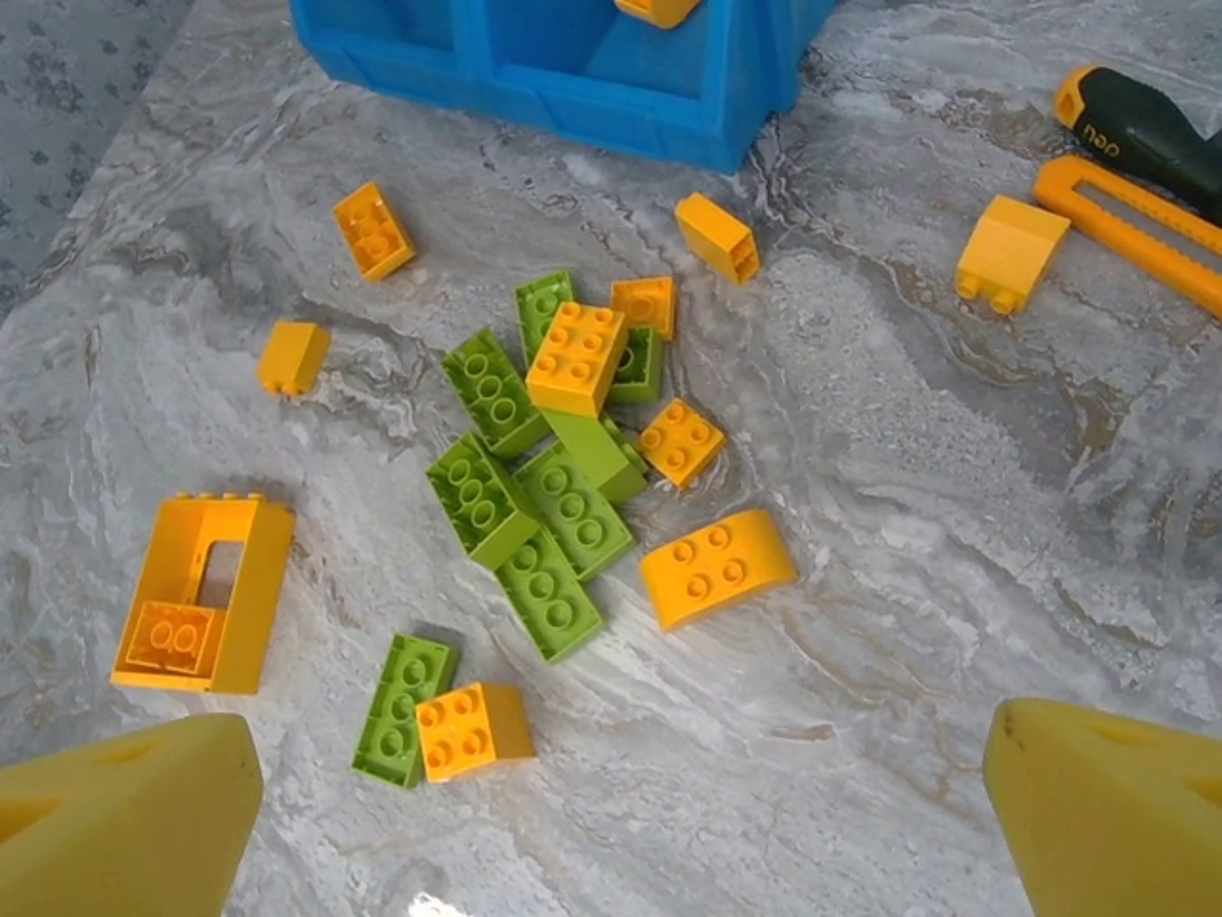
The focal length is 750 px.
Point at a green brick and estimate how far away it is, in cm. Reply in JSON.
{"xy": [417, 673], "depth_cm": 35.1}
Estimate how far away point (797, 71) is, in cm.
38.5
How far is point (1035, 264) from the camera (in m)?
0.303
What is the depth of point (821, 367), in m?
0.344
